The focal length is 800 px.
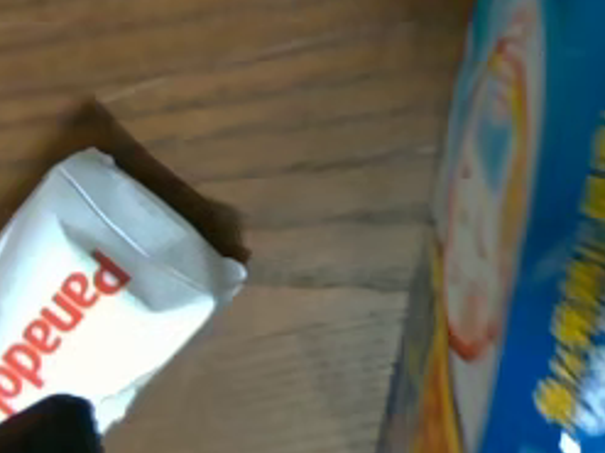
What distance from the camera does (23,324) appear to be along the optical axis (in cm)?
19.8

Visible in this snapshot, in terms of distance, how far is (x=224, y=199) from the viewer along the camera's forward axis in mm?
213

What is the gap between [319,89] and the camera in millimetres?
199

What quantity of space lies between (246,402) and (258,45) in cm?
9.8

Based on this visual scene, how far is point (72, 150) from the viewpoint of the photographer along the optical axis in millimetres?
216

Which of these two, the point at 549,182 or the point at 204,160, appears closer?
the point at 549,182

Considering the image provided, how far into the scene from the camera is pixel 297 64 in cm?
19.8

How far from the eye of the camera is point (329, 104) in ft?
0.654

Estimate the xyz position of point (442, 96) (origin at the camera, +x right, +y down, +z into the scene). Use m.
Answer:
(0.035, -0.032, 0.194)

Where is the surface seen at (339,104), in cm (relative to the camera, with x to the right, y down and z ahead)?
(0.9, -3.1, 19.9)

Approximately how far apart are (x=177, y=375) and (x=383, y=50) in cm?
10.6

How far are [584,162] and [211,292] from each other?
120 millimetres

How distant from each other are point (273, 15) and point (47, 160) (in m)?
0.070

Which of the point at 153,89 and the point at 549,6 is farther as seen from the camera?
the point at 153,89

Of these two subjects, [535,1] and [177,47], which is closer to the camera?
[535,1]

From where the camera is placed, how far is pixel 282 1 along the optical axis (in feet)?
0.635

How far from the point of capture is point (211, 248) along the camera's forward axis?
209mm

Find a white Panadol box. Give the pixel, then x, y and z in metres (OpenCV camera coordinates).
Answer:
[8,351], at (-0.066, 0.028, 0.201)
